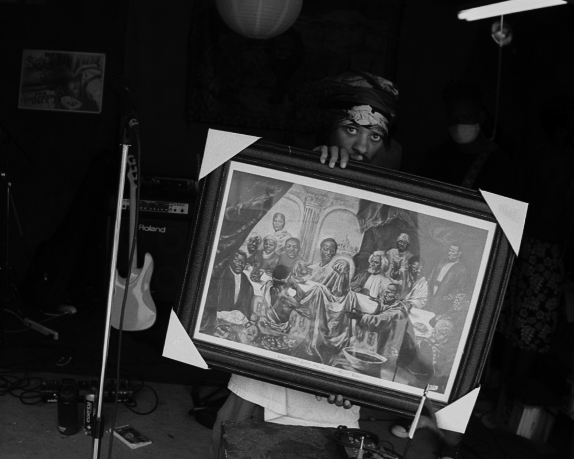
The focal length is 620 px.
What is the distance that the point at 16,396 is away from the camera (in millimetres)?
3340

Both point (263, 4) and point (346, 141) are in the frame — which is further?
point (263, 4)

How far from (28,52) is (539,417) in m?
4.61

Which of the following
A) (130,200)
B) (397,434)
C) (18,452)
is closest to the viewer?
(18,452)

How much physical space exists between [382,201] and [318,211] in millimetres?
171

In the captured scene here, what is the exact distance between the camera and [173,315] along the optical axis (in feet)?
5.44

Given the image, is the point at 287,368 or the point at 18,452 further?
the point at 18,452

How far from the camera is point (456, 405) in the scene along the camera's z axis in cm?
165

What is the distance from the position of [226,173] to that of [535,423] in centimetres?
276

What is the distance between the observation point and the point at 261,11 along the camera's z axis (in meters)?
3.24

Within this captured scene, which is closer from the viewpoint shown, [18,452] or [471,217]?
[471,217]

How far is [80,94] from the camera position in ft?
16.9

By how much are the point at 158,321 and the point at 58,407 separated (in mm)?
2022

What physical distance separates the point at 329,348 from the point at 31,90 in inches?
171

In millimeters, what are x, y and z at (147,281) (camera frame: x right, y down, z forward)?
(-882, 329, 3941)

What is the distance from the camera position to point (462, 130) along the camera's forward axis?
3354 mm

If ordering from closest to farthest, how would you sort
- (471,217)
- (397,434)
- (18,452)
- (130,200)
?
(471,217) → (18,452) → (397,434) → (130,200)

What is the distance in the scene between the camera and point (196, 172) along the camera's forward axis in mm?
4852

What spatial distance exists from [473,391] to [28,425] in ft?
7.65

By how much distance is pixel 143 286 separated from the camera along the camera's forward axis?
390cm

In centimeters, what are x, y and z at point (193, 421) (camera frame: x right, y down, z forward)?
(-50, 102, 332)

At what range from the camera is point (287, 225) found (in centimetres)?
166

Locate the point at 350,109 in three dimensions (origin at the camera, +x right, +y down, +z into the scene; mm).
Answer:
(191, -363, 1883)
